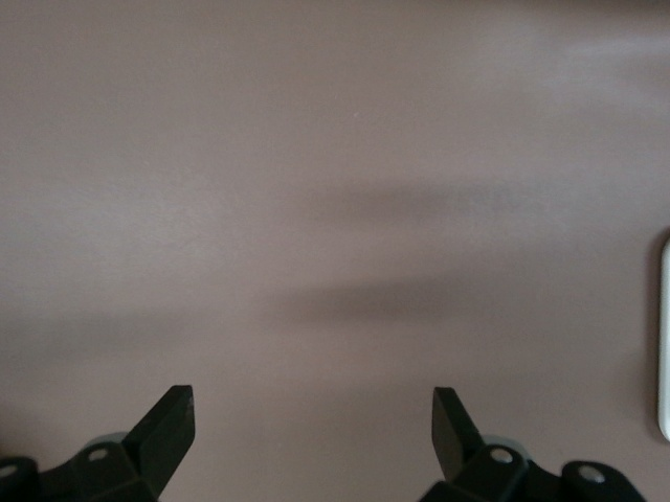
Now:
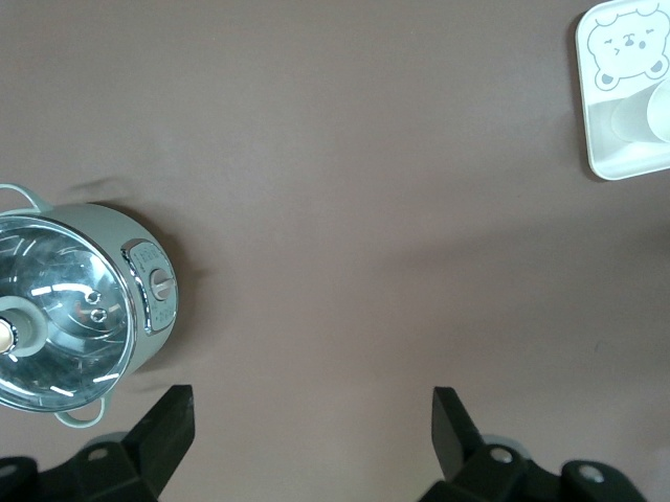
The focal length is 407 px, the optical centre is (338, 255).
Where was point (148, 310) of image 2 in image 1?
out of view
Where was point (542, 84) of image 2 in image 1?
[611, 307]
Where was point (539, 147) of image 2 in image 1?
[596, 390]
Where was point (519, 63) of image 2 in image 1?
[587, 276]
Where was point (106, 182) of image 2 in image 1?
out of view
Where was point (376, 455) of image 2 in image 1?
out of view
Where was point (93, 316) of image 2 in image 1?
out of view
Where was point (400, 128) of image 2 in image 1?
[414, 339]
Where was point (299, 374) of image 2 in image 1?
out of view
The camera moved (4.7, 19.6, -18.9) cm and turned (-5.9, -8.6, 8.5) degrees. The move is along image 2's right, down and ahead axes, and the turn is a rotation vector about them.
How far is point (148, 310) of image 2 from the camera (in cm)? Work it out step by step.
Same point in image 1: out of view, so can't triangulate
Depth by eye ≈ 48.9 cm
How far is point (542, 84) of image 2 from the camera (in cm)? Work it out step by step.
Same point in image 1: (611, 307)
Lens distortion: small
With the camera's turn undone = (611, 307) rotated by (5.9, 8.6, -8.5) degrees = (711, 218)
Parallax in x = 711 - 542 = 169 px
Pixels from centre = 711 - 338 = 373 px
Depth = (focal length · move right - pixels from centre · move ahead) / parallax = (407 · 4.7 - 373 · (-18.9)) / 169 = (1912.9 - (-7049.7)) / 169 = 8962.6 / 169 = 53.0 cm
